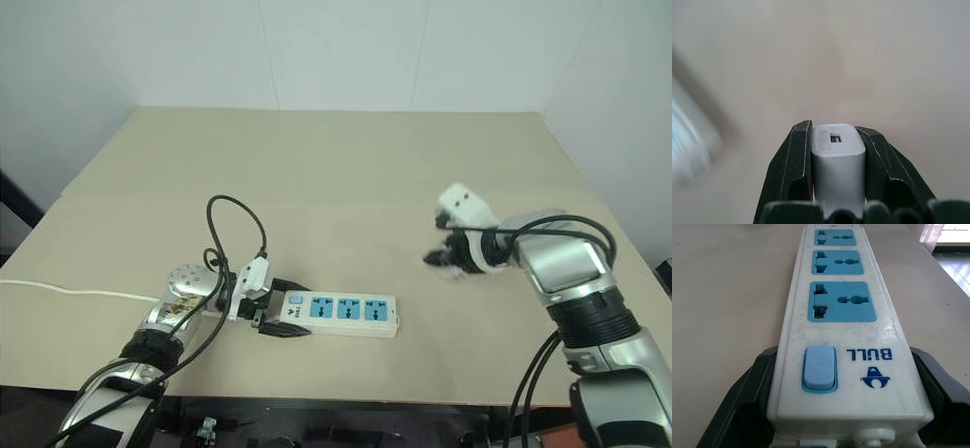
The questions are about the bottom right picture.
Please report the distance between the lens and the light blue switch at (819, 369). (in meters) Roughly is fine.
Relative to the camera, the light blue switch at (819, 369) sits at a depth of 0.07 m.
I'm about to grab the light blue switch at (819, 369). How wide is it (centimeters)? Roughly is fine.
The real-world width of the light blue switch at (819, 369) is close to 1 cm.
